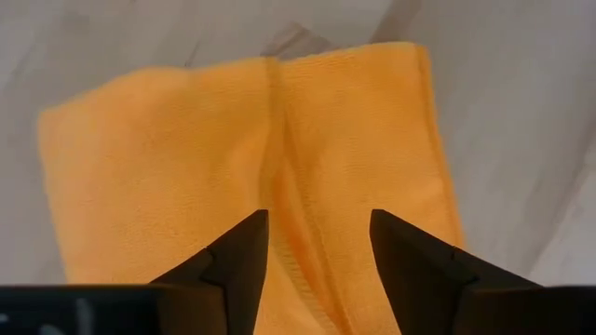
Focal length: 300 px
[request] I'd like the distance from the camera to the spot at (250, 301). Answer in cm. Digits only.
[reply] 7.7
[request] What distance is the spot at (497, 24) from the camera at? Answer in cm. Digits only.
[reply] 16.6
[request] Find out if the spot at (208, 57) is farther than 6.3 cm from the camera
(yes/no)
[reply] yes
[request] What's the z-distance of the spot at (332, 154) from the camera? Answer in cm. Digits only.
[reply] 15.6
